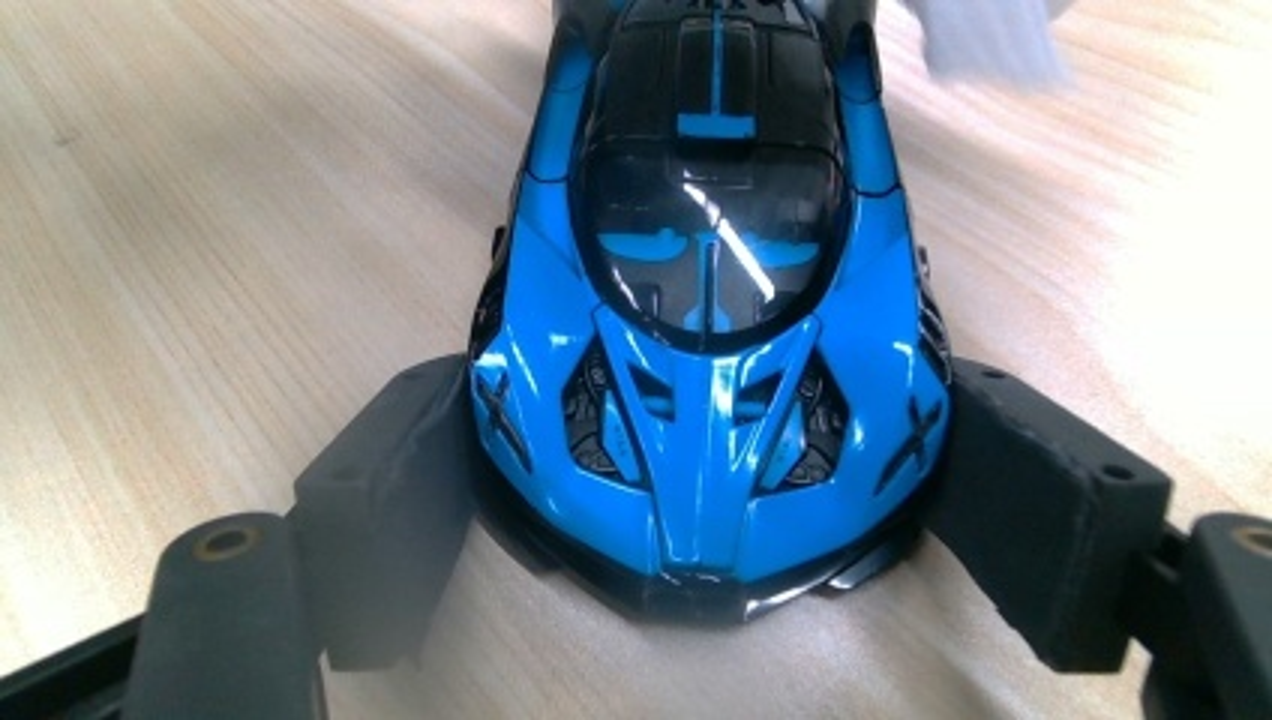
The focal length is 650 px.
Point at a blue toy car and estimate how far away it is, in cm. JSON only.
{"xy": [709, 352], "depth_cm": 7.9}
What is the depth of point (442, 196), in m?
0.139
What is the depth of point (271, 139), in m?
0.148
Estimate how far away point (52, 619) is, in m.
0.097
